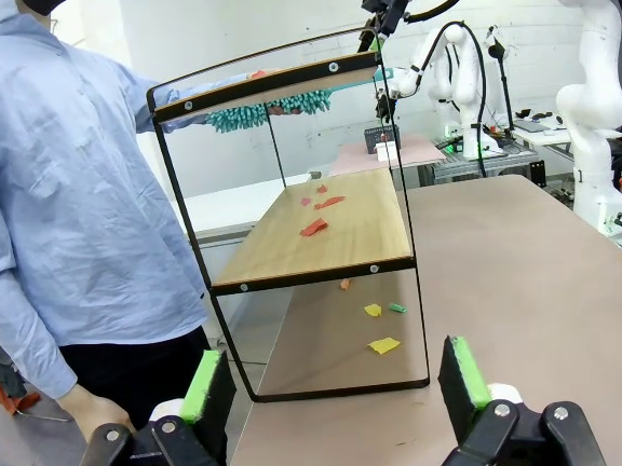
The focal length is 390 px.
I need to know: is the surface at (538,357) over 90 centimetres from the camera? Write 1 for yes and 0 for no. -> 0
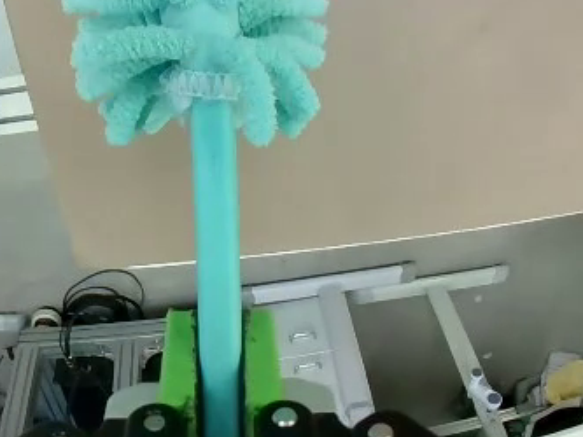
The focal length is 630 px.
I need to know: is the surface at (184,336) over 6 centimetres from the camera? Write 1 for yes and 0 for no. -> 1
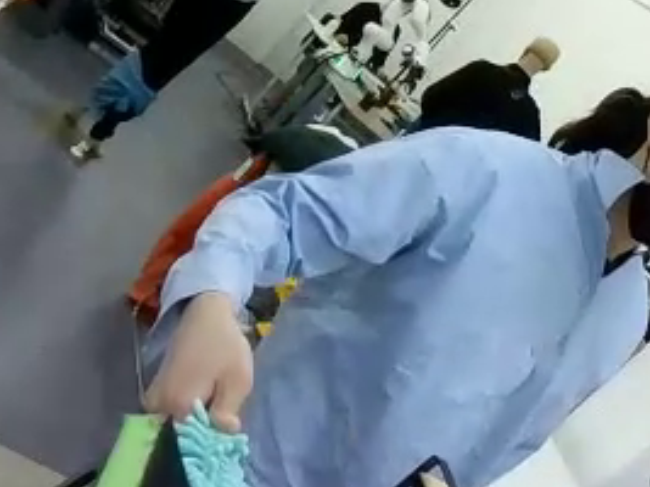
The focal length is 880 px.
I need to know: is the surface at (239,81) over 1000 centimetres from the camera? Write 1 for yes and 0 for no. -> 0
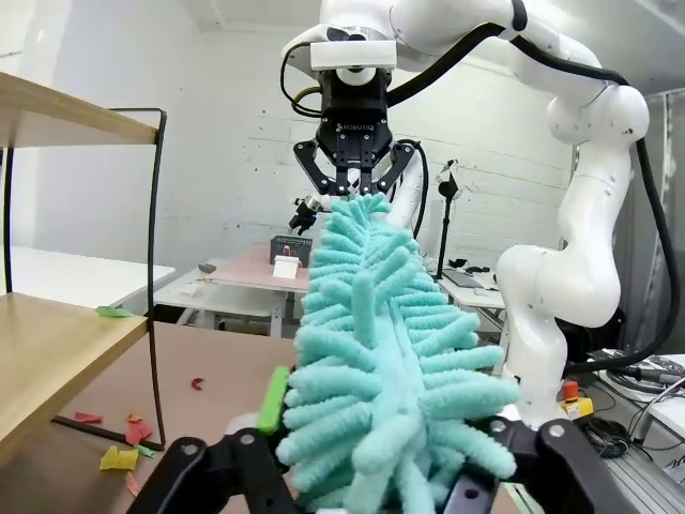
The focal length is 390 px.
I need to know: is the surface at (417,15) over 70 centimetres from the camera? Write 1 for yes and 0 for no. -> 0
